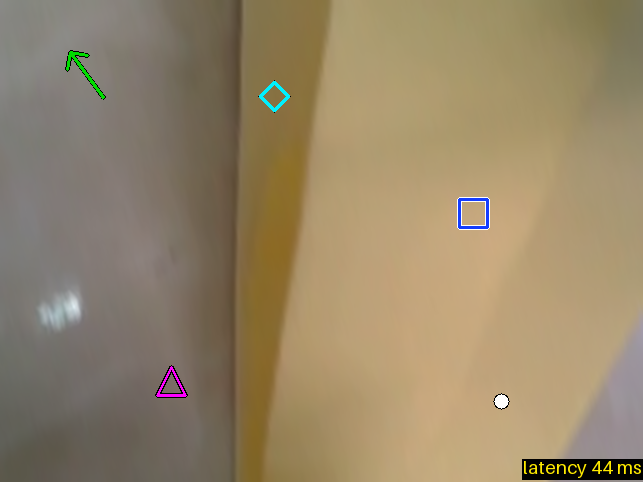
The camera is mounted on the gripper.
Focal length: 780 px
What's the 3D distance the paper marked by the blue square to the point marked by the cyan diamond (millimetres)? 34
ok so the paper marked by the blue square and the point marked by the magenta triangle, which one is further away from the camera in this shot paper marked by the blue square
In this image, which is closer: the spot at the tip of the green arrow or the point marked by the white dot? spot at the tip of the green arrow
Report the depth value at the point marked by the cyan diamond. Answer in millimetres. 97
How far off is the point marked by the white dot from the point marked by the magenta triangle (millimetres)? 50
